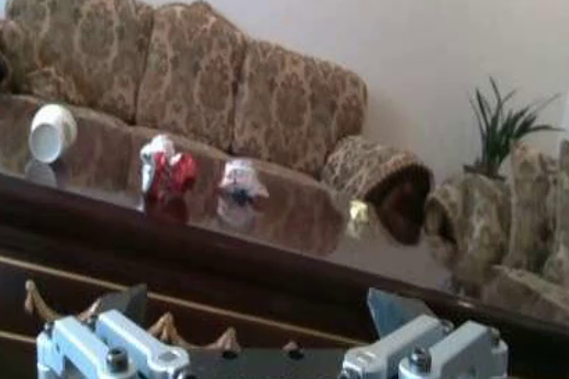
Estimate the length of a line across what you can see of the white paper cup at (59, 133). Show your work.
Physical size ≈ 7.7 cm
Edge pixels: (31, 133), (75, 133)
Size in the image = 75 − 31 = 44 px
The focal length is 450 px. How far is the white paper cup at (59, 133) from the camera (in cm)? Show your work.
Depth = focal length × physical size ÷ size in the image = 450 × 7.7 ÷ 44 = 78.8 cm
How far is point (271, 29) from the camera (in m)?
3.00
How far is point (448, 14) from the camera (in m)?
3.15
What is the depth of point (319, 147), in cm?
270.3
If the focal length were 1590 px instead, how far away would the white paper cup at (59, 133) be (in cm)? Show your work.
Depth = focal length × physical size ÷ size in the image = 1590 × 7.7 ÷ 44 = 278.2 cm
